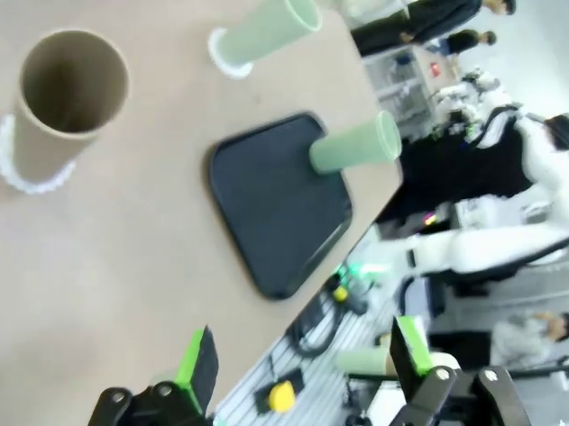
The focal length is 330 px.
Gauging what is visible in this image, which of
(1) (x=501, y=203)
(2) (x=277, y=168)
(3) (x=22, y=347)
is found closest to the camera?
(3) (x=22, y=347)

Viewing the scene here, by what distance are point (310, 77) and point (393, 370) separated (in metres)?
0.729

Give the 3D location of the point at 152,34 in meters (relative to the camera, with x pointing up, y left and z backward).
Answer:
(0.259, 0.190, -0.402)

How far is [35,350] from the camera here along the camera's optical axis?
236mm

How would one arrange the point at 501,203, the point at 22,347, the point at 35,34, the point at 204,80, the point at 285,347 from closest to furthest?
the point at 22,347
the point at 35,34
the point at 204,80
the point at 285,347
the point at 501,203

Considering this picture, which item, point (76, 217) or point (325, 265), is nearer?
point (76, 217)

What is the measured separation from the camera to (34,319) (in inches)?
9.63

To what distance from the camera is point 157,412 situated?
0.082 m

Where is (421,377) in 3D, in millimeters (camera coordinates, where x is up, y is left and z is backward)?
(-52, -43, -89)

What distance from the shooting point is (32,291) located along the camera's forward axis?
0.819ft

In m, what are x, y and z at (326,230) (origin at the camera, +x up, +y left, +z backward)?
(-0.034, -0.083, -0.645)

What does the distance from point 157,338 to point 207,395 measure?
277 millimetres

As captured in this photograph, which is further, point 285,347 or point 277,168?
point 285,347

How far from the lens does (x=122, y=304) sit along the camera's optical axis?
0.324 meters

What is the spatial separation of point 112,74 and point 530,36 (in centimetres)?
512.5

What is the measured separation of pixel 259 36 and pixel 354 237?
1.552ft

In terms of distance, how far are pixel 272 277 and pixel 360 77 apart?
2.339ft

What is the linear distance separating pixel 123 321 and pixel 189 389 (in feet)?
0.911

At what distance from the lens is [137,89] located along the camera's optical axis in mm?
378

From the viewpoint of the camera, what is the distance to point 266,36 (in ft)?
1.434

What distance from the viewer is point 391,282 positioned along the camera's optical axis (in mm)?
982

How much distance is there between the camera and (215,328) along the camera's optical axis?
16.30 inches

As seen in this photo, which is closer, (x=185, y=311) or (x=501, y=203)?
(x=185, y=311)
